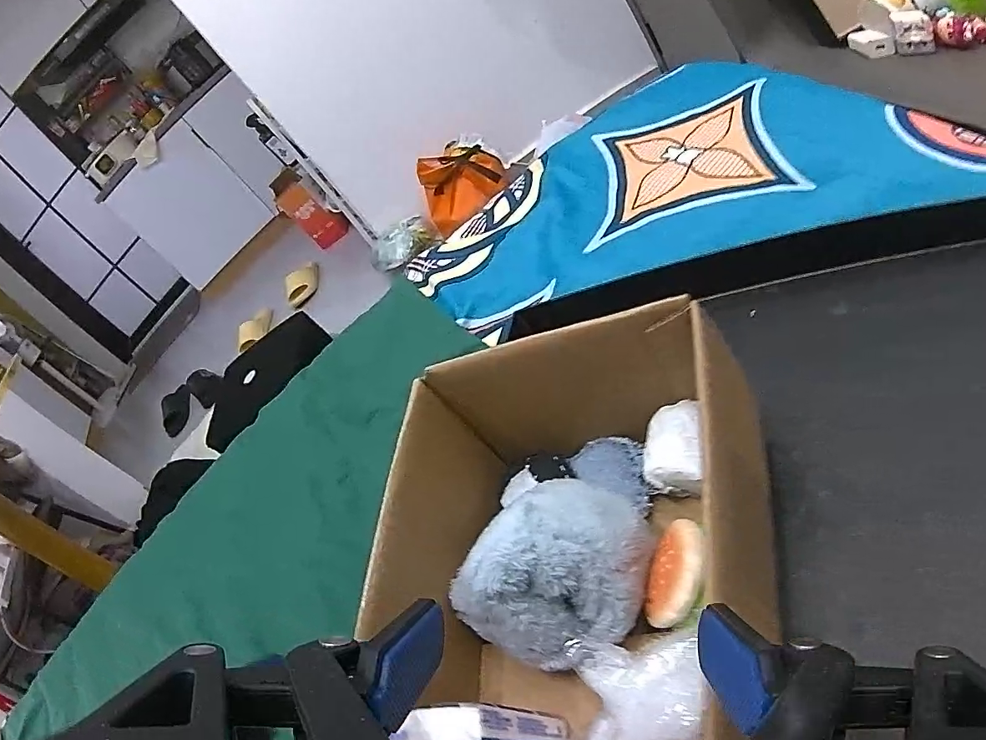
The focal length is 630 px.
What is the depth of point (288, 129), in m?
1.174
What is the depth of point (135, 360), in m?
2.599
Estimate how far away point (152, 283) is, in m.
2.537
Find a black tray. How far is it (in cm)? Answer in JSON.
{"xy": [968, 430], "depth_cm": 25.8}
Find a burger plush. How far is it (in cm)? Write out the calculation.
Pixel: (676, 572)
Edge pixels: (667, 629), (684, 518)
Apparent size = √((684 - 667)² + (629 - 518)²) = 112 px
Real size ≈ 4.6 cm
Depth = focal length · real size / apparent size = 630 · 4.6 / 112 = 25.9 cm
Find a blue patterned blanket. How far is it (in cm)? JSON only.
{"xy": [718, 163], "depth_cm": 45.8}
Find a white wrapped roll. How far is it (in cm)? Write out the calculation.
Pixel: (676, 438)
Edge pixels: (672, 404), (672, 496)
Apparent size = 496 - 404 = 92 px
Real size ≈ 4.5 cm
Depth = focal length · real size / apparent size = 630 · 4.5 / 92 = 30.8 cm
